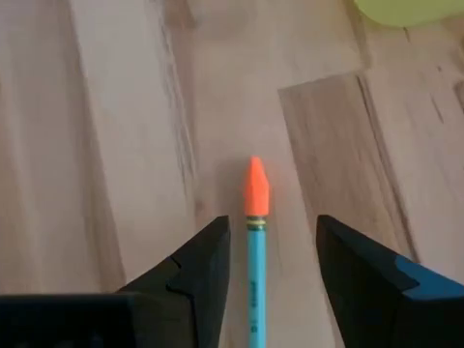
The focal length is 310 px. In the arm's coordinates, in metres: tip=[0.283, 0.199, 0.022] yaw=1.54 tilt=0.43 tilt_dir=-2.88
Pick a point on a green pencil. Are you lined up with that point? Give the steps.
Green pencil: pixel (254, 260)
Going straight down, the gripper lands at: (281, 220)
Offset right in the image: about -0.011 m
Offset up in the image: about -0.015 m
Image right, in the arm's axes = (cos(yaw), sin(yaw)) = (cos(1.54), sin(1.54)) = (0.031, 1.000)
Image up, in the arm's axes = (-sin(yaw), cos(yaw)) = (-1.000, 0.031)
Move = offset right * image right + offset up * image up = -0.011 * (0.031, 1.000) + (-0.015) * (-1.000, 0.031) = (0.015, -0.011) m
Target = tip + move = (0.283, 0.199) + (0.015, -0.011) = (0.298, 0.188) m
Distance to move = sqrt(0.015^2 + (-0.011)^2) = 0.019 m
Lined up (within 0.02 m)? 0.019 < 0.02, so yes
